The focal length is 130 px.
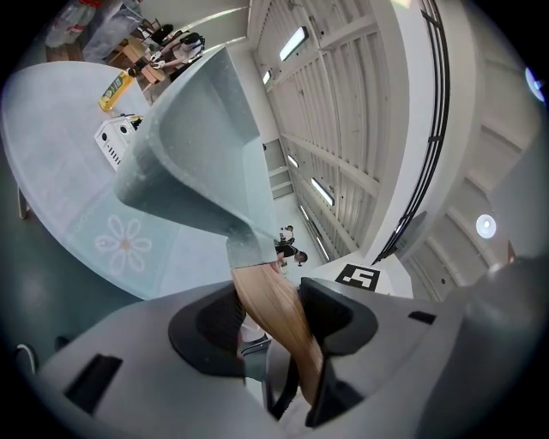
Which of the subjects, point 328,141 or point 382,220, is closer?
point 382,220

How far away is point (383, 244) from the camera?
203.7 centimetres

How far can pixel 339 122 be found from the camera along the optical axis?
1.789 metres

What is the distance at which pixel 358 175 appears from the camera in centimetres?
181.2

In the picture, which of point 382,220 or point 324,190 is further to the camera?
point 324,190

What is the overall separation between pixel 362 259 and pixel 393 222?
41.29 inches

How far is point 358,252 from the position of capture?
7.690ft

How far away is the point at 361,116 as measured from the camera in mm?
1293

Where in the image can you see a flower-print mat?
[125,243]

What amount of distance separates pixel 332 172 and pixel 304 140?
1563mm

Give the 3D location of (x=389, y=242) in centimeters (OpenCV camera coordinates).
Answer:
(293.9, 62.3, 260.3)

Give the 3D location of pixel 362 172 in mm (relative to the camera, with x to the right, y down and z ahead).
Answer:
(1460, -737, 1806)

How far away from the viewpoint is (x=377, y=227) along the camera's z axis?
158.8cm

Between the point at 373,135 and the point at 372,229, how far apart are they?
1.376 m

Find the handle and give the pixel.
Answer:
(269, 317)

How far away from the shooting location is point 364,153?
63.43 inches

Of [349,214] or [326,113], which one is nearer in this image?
[326,113]

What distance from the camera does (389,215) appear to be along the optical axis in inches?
54.81

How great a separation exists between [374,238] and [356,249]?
4.330 ft
